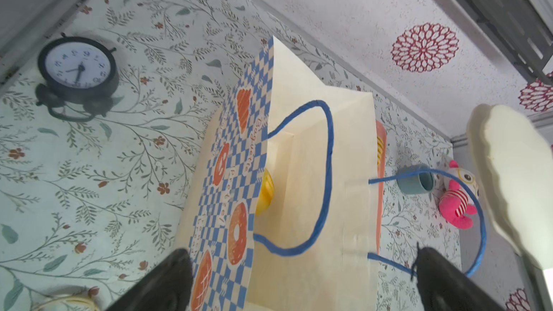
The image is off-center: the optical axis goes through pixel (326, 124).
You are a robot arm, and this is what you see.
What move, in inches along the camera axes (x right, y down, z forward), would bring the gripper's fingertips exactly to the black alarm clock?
-13.4, -5.4, 10.3
